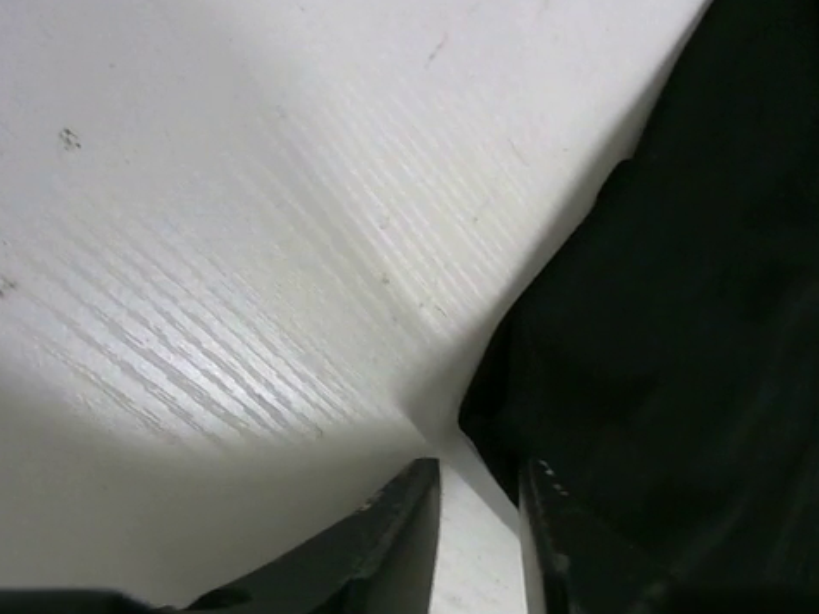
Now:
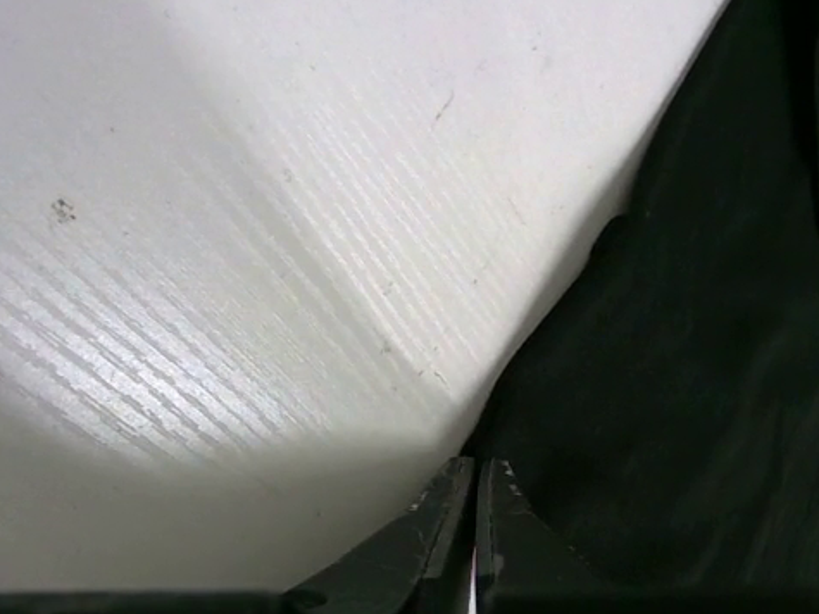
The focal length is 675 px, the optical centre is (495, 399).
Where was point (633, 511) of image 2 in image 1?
[651, 455]
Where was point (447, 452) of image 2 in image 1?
[451, 389]
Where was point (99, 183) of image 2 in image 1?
[101, 115]
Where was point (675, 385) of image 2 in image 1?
[695, 331]
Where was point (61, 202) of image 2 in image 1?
[67, 131]
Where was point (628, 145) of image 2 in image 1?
[638, 88]
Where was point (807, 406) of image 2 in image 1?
out of view
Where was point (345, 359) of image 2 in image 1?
[343, 288]
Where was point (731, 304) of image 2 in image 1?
[758, 252]
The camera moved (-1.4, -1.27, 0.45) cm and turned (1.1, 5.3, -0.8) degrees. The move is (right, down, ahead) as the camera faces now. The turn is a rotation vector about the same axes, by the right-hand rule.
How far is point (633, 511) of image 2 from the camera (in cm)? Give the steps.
Same point in image 1: (651, 455)
Lens distortion: small
With the camera's turn undone = (651, 455) rotated by (-1.1, -5.3, 0.8) degrees = (586, 469)
Disparity in x = 586 - 633 = -47 px
Pixels from centre = 586 - 495 = 91 px
Depth = (focal length * move right - pixels from centre * move ahead) / disparity = (675 * (-1.4) - 91 * 0.45) / (-47) = (-945 - 40.95) / (-47) = -985.95 / (-47) = 21.0 cm
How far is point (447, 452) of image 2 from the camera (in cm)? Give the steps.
Same point in image 1: (451, 389)
Lens distortion: small
With the camera's turn undone = (451, 389) rotated by (-1.1, -5.3, 0.8) degrees = (388, 401)
Disparity in x = 388 - 447 = -59 px
Pixels from centre = 388 - 495 = -107 px
Depth = (focal length * move right - pixels from centre * move ahead) / disparity = (675 * (-1.4) - (-107) * 0.45) / (-59) = (-945 - (-48.15)) / (-59) = -896.85 / (-59) = 15.2 cm
